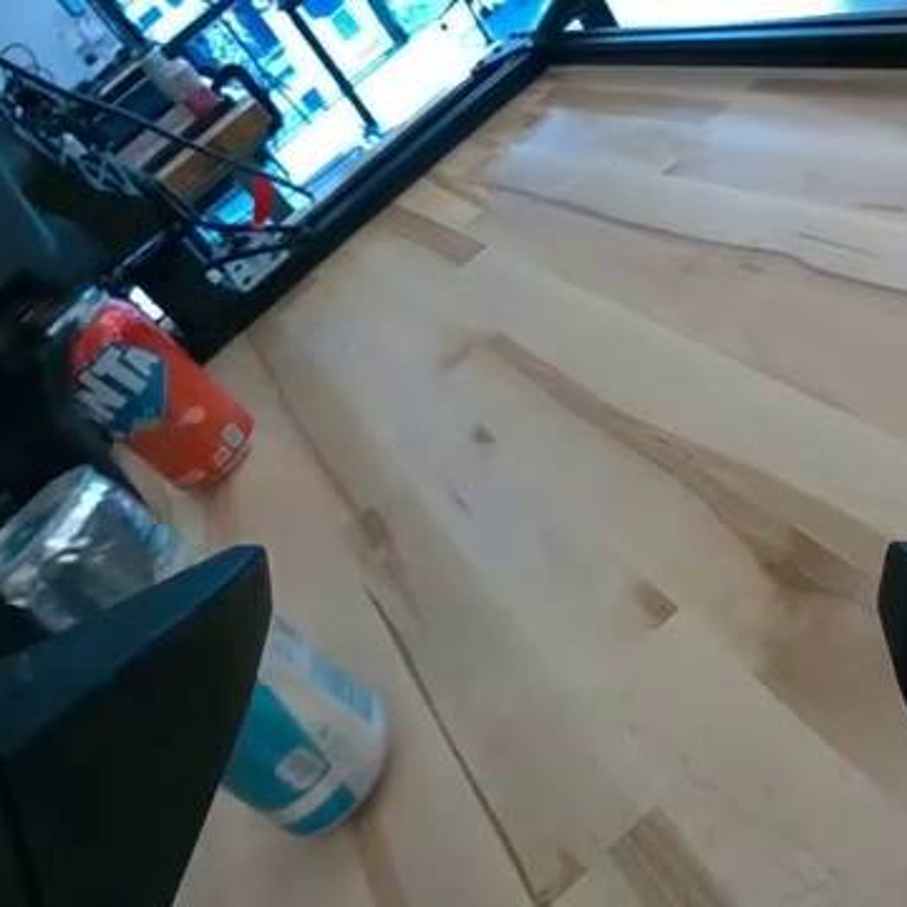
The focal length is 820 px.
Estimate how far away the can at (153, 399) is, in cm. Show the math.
Actual span ≈ 6.0 cm
Edges: (119, 436), (190, 361)
Span in the image = √((190 - 119)² + (436 - 361)²) = 103 px
Depth = focal length · actual span / span in the image = 820 · 6.0 / 103 = 47.8 cm
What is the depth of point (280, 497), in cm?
46.5
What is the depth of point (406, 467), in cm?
41.5
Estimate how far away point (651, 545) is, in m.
0.293
